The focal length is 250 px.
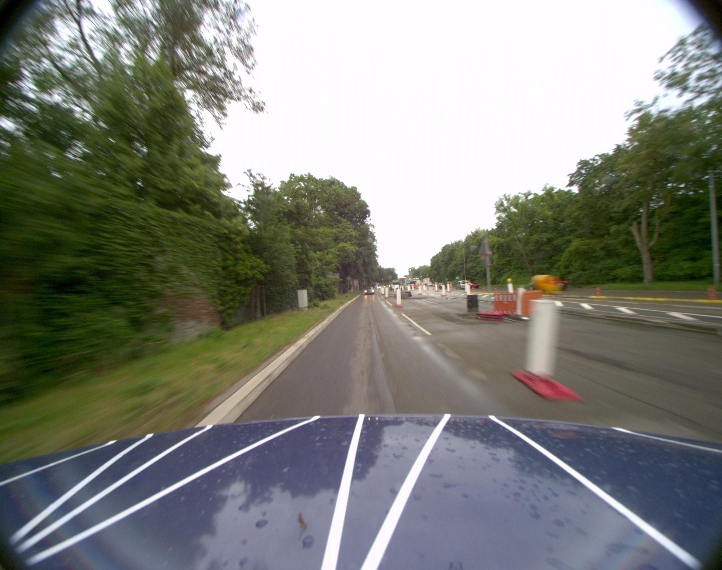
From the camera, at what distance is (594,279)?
27806 millimetres

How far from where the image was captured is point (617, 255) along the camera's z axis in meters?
28.9

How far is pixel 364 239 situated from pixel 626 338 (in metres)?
40.6

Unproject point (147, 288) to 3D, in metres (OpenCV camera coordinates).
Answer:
(-6.04, 0.02, 7.13)

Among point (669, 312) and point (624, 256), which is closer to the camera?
point (669, 312)

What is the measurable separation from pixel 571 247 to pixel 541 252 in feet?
28.2

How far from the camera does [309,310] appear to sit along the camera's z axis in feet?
55.3

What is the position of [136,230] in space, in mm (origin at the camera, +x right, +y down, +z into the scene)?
(-6192, -1588, 6965)

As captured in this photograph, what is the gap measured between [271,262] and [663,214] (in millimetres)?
30249

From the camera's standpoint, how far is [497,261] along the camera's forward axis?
51073 mm

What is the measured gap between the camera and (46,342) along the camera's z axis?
5.08m

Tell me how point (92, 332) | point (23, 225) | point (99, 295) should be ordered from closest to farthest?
point (23, 225), point (92, 332), point (99, 295)

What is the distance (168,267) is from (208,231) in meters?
2.03

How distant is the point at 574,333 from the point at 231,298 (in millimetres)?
12254

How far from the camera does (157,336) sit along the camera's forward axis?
7.22 meters

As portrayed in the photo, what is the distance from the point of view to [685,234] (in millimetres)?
21171

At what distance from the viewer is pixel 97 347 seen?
5310mm

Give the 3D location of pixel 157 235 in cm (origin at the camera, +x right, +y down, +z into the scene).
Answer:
(-598, -152, 738)

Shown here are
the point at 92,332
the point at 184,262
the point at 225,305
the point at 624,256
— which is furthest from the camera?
the point at 624,256

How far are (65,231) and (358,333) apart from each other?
744 cm

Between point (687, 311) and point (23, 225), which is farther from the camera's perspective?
point (687, 311)

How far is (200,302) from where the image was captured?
861 cm
